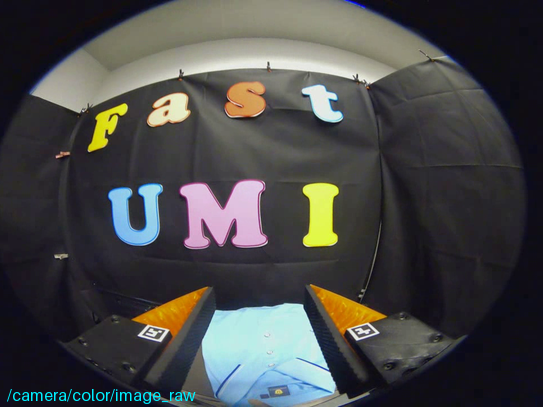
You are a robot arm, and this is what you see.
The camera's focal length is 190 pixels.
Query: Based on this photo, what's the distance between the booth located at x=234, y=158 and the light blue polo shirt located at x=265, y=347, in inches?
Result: approx. 28.6 inches
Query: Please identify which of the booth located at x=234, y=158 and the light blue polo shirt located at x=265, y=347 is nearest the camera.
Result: the light blue polo shirt
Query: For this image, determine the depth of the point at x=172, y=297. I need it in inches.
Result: approx. 25.5 inches
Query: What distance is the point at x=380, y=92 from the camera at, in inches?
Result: approx. 30.7 inches
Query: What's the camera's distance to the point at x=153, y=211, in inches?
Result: approx. 26.6 inches
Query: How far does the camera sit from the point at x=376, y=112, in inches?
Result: approx. 33.1 inches
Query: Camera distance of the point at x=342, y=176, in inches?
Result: approx. 30.9 inches
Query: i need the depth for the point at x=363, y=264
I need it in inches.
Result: approx. 30.5 inches
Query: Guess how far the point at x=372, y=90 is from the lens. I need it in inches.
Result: approx. 32.9 inches
